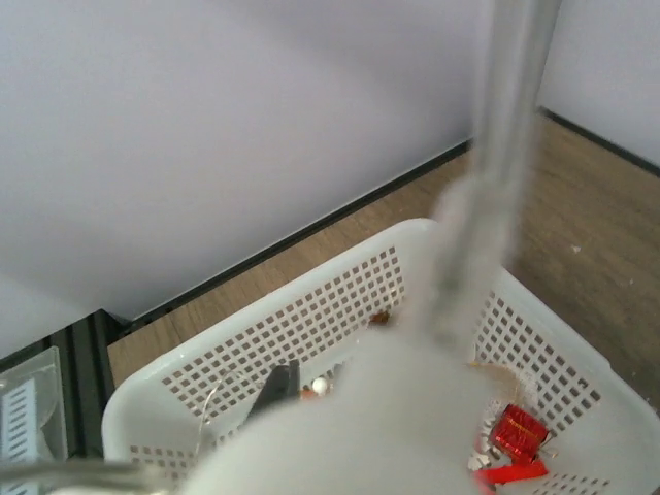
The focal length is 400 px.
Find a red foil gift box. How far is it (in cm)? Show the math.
Position in the image: (519, 433)
Edge pixels: (506, 453), (531, 415)
Apparent size = √((531 - 506)² + (453 - 415)²) = 45 px
Actual size ≈ 3.7 cm
Distance from the camera = focal length · actual size / apparent size = 400 · 3.7 / 45 = 32.9 cm
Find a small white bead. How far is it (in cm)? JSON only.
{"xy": [320, 386], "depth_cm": 41.1}
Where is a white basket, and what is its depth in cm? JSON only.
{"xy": [605, 428], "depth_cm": 28.2}
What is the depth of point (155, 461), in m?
0.33
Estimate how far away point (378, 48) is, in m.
0.49
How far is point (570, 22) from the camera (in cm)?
55.3
